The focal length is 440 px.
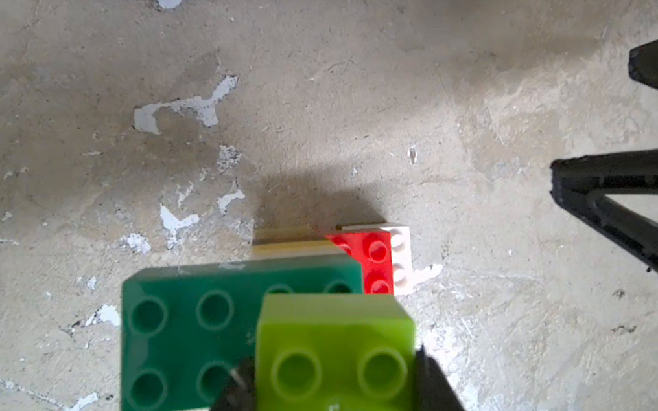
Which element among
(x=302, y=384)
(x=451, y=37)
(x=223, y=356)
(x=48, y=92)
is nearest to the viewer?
(x=302, y=384)

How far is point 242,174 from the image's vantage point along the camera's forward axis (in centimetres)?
25.2

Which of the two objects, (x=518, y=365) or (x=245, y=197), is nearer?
(x=245, y=197)

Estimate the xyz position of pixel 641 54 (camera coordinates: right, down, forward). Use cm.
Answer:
(14.7, -6.7, 19.3)

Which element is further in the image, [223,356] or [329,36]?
[329,36]

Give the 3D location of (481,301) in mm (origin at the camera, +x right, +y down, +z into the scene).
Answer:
(94, 53, 277)

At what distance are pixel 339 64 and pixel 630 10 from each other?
0.715 feet

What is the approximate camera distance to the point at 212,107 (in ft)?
0.81

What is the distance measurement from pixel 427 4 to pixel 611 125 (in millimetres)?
149

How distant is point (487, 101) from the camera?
0.902ft

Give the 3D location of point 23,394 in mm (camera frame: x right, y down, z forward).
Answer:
(-153, 86, 238)

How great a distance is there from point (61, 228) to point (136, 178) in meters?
0.04

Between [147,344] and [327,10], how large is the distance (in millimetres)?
211

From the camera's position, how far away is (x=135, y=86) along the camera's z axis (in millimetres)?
241

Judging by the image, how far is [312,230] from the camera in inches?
10.21

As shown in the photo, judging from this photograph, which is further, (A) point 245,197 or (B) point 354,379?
(A) point 245,197

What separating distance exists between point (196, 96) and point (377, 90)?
0.354 feet

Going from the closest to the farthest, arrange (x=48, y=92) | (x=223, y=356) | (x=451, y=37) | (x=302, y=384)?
(x=302, y=384)
(x=223, y=356)
(x=48, y=92)
(x=451, y=37)

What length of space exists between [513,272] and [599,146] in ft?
0.33

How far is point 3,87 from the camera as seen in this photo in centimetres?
23.1

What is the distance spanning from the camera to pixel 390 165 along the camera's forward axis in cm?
26.6

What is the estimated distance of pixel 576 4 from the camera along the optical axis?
284 mm

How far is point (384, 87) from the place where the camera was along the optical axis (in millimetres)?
264
